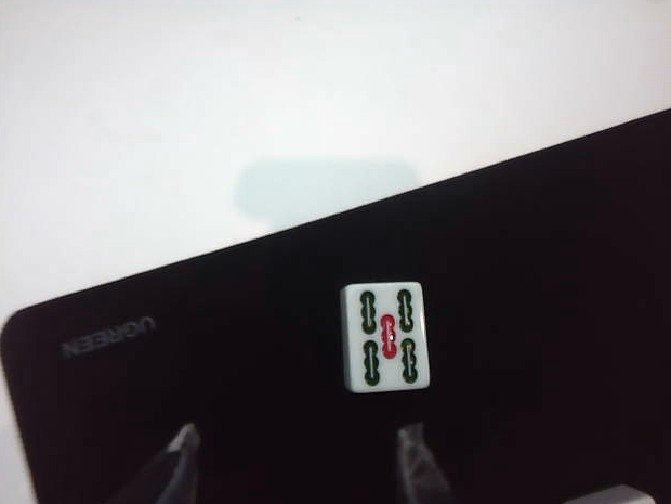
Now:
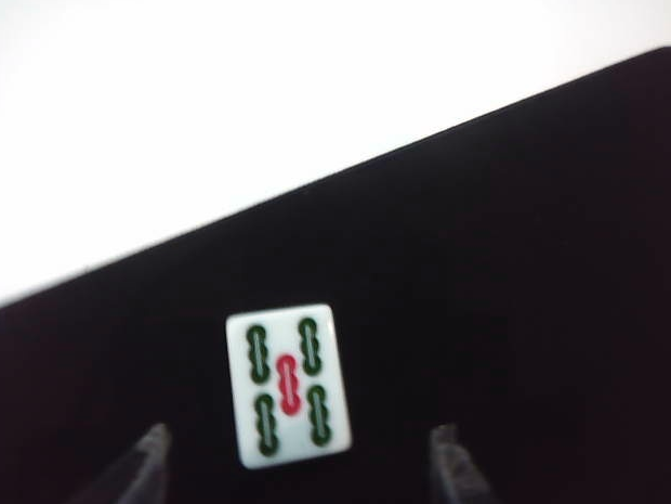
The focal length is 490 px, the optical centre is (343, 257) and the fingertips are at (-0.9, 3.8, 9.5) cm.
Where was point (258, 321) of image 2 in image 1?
[369, 288]
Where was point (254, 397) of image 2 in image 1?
[363, 342]
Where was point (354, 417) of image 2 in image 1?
[431, 364]
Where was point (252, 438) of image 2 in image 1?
[360, 371]
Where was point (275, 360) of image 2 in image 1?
[380, 317]
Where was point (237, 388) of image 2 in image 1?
[351, 334]
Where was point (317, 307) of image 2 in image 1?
[412, 283]
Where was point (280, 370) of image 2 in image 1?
[383, 325]
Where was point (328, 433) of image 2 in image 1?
[414, 373]
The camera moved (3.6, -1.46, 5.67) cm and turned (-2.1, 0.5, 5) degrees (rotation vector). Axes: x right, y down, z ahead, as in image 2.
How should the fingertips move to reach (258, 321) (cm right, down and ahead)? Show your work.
Same point in image 1: (369, 288)
Lens distortion: small
With the camera's turn undone = (369, 288) rotated by (2.1, -0.5, -5) degrees = (366, 268)
Parallax in x = 366 - 258 = 108 px
Pixels from centre = 366 - 343 = 23 px
Depth = (focal length * move right - pixels from centre * move ahead) / parallax = (490 * 3.6 - 23 * 5.67) / 108 = (1764 - 130.41) / 108 = 1633.59 / 108 = 15.1 cm
Right of the camera = (x - centre x) * depth / focal length = (258 - 343) * 15.1 / 490 = -2.6 cm
Down from the camera = (y - centre y) * depth / focal length = (321 - 257) * 15.1 / 490 = 2.0 cm
From the fingertips = (right, down, depth) - fingertips = (-2.6, 2.0, 15.1) - (-0.9, 3.8, 9.5) = (-1.7, -1.8, 5.6) cm
Is that point where the fingertips would close? no
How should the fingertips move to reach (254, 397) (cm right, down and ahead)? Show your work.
Same point in image 1: (363, 342)
Lens distortion: small
With the camera's turn undone = (363, 342) rotated by (2.1, -0.5, -5) degrees = (365, 322)
Parallax in x = 365 - 254 = 111 px
Pixels from centre = 365 - 343 = 22 px
Depth = (focal length * move right - pixels from centre * move ahead) / parallax = (490 * 3.6 - 22 * 5.67) / 111 = (1764 - 124.74) / 111 = 1639.26 / 111 = 14.8 cm
Right of the camera = (x - centre x) * depth / focal length = (254 - 343) * 14.8 / 490 = -2.7 cm
Down from the camera = (y - centre y) * depth / focal length = (397 - 257) * 14.8 / 490 = 4.2 cm
From the fingertips = (right, down, depth) - fingertips = (-2.7, 4.2, 14.8) - (-0.9, 3.8, 9.5) = (-1.8, 0.4, 5.3) cm
Is that point where the fingertips would close? no
